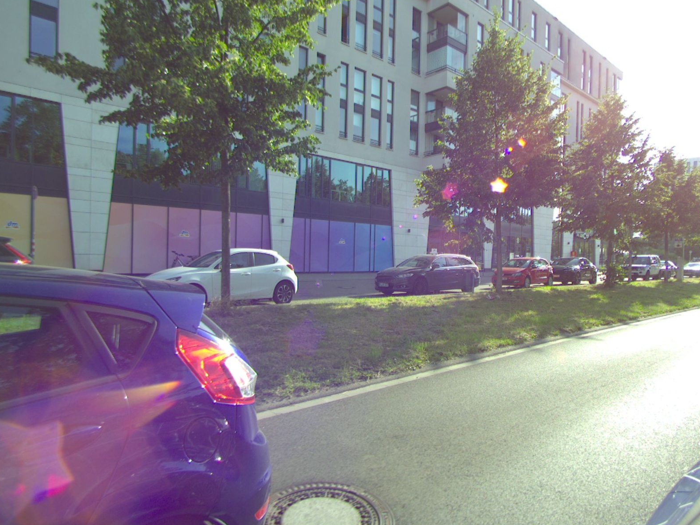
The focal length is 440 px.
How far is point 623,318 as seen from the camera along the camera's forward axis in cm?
1115

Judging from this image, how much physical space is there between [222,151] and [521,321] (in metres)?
7.25

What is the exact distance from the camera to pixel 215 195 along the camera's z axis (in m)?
22.2

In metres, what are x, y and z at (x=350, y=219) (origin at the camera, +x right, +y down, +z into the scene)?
(0.02, -2.67, 28.05)

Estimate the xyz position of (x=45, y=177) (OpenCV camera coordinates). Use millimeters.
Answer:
(-12275, -3314, 17554)

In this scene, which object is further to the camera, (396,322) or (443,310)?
(443,310)

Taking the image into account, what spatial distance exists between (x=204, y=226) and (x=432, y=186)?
39.9 feet

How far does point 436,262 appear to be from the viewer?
15934 mm

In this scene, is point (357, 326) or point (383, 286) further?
point (383, 286)

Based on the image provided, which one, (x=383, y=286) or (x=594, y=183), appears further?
(x=594, y=183)

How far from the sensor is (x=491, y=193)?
44.6 feet

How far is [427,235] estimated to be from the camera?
32770mm

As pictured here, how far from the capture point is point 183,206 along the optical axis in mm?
21182

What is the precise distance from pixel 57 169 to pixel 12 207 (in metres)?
2.14

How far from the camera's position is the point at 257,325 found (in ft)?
26.3

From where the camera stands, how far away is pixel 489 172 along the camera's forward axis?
611 inches

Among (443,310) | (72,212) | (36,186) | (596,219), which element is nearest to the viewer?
(443,310)

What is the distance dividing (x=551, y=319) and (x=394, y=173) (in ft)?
69.8

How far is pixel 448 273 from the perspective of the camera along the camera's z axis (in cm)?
1634

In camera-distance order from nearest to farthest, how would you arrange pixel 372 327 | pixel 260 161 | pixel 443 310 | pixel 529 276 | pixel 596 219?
pixel 372 327 → pixel 260 161 → pixel 443 310 → pixel 529 276 → pixel 596 219

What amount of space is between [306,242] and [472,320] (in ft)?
56.4

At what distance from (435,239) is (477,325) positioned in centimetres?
2481

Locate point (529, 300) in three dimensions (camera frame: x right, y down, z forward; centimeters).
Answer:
(581, 117, 1427)
